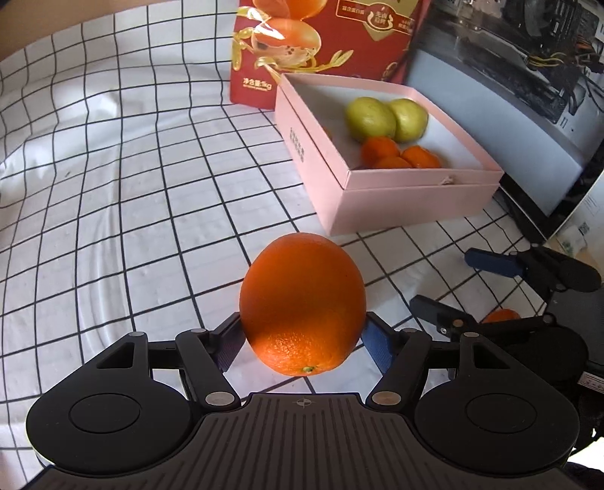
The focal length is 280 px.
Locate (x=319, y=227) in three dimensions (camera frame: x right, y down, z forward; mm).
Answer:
(16, -18, 238)

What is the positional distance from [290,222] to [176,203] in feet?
0.340

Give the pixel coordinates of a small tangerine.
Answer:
(500, 316)

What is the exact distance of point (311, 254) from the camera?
121 millimetres

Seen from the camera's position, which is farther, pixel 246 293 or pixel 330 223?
pixel 330 223

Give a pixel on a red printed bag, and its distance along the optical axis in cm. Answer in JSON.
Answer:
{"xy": [302, 45], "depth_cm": 27.9}

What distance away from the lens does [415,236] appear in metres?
0.249

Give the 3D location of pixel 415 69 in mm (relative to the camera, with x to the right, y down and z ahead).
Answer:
(185, -291, 363)

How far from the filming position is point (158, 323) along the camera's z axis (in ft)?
0.551

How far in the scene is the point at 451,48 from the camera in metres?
0.338

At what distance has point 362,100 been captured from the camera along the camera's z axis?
0.296 m

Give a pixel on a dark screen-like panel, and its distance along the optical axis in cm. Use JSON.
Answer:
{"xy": [503, 60], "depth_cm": 25.5}

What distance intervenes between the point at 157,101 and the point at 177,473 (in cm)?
37.6

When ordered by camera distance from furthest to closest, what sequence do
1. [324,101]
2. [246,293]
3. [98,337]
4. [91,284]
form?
[324,101]
[91,284]
[98,337]
[246,293]

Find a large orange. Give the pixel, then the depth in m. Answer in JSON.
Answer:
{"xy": [302, 302], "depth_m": 0.110}

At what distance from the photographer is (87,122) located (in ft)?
0.784

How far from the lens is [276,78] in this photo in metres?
0.317

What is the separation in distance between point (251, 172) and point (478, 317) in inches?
9.96

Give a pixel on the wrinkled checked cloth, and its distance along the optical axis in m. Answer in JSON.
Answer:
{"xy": [132, 189], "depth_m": 0.236}

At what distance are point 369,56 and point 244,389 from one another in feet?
1.281

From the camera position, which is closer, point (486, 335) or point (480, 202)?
point (486, 335)

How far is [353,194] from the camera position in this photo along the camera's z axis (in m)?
0.198

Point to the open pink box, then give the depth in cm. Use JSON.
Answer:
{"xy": [415, 196], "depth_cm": 22.1}
